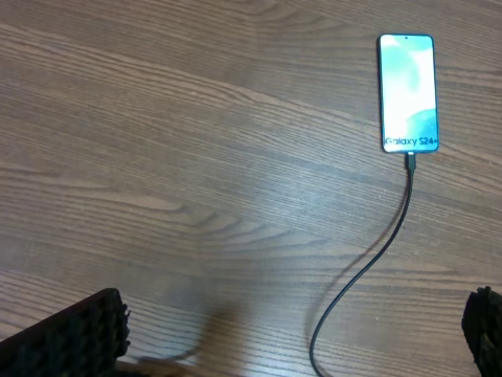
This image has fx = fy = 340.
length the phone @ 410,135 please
Around 0.154 m long.
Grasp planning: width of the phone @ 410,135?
Probably around 0.074 m.
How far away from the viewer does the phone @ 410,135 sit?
I'd estimate 0.438 m.
